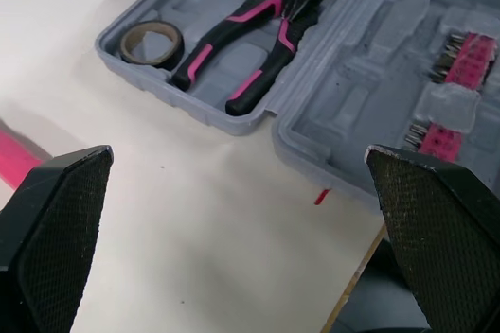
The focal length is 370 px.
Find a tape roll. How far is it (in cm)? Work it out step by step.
Location: (133, 37)
Edges: (122, 37), (183, 49)
Size in the image = sqrt((183 - 122)**2 + (49 - 37)**2) = 62 px
Actual size ~ 4.2 cm
Distance = focal length * actual size / size in the image = 370 * 4.2 / 62 = 25.1 cm
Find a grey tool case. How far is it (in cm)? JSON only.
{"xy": [355, 86], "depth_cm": 21.5}
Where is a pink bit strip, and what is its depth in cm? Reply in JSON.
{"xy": [276, 1], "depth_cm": 24.9}
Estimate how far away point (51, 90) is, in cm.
23.7
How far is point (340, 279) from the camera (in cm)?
16.5
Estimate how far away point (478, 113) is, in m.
0.20
